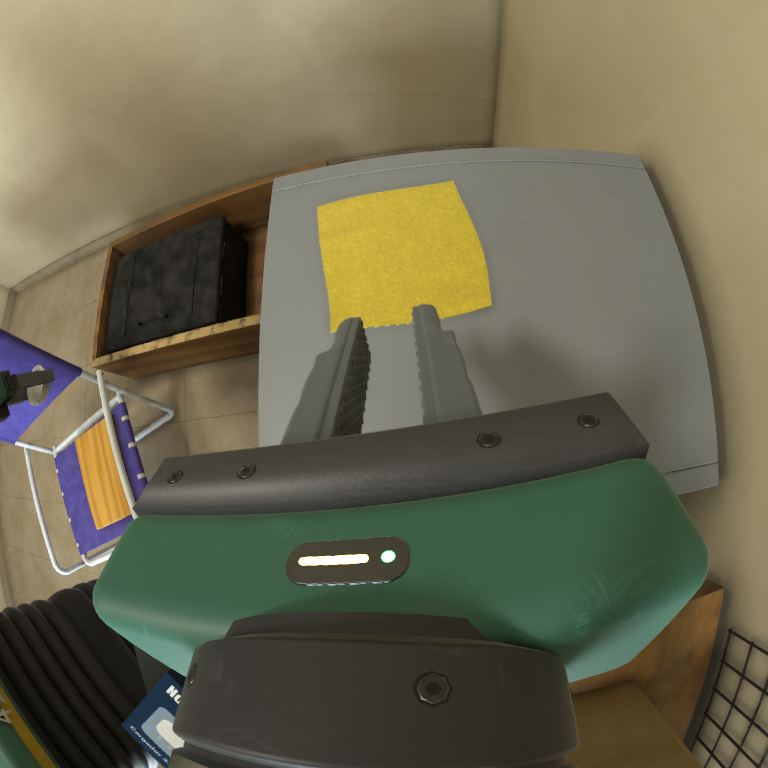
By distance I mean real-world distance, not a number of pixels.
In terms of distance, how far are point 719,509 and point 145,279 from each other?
57.62 inches

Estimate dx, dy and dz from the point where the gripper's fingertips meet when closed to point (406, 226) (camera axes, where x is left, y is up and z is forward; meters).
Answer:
(-0.017, 0.119, 0.136)

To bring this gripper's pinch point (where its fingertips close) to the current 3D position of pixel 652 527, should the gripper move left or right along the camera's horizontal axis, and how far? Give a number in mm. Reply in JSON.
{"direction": "right", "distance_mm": 35}

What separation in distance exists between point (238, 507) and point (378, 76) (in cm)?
115.7

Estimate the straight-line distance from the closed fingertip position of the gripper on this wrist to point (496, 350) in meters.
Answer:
0.14

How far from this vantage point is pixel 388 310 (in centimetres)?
30.9

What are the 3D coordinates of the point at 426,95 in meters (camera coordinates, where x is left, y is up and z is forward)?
(-0.127, 0.862, 0.875)

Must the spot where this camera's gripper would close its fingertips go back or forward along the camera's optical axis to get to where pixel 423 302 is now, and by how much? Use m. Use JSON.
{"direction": "forward", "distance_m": 0.121}

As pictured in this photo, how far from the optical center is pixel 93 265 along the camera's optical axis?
1.40 metres

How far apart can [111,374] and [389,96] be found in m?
1.45

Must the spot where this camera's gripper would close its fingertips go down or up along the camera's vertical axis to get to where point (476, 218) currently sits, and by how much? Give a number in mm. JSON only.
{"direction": "up", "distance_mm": 127}

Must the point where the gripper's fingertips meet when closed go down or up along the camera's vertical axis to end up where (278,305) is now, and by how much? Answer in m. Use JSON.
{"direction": "up", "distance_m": 0.047}

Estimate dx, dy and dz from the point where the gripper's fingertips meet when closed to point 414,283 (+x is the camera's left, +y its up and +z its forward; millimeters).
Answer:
(-23, 61, 125)

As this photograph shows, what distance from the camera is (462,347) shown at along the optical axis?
0.967 feet

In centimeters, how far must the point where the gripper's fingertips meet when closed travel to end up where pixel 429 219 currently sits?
18.8

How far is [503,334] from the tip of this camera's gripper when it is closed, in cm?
14.3

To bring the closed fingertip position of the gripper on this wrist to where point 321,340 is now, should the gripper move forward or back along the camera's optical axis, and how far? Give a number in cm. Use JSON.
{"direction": "forward", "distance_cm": 13.1}

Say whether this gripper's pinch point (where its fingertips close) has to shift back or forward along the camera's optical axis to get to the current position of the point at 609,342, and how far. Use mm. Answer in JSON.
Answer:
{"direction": "forward", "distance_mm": 91}

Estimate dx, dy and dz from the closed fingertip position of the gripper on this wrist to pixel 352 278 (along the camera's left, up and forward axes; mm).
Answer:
(31, 68, 136)

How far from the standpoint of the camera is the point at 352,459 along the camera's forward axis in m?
0.07
